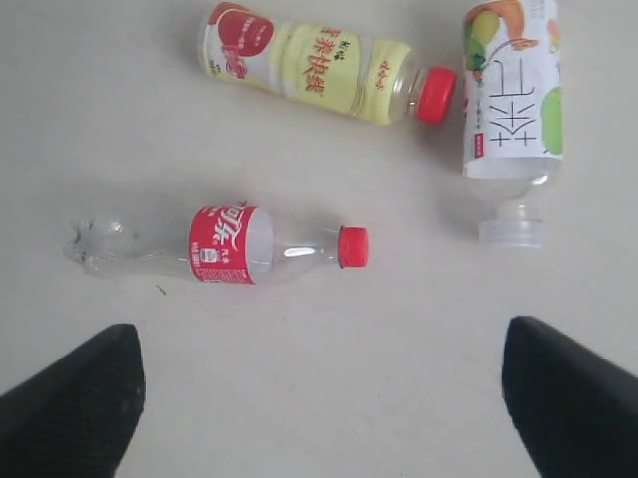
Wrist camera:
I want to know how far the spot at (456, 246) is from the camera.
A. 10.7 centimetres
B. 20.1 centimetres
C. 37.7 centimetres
C

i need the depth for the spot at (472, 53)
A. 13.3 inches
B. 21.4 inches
A

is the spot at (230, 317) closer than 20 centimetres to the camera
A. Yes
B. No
B

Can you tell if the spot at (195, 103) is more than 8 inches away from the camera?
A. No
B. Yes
B

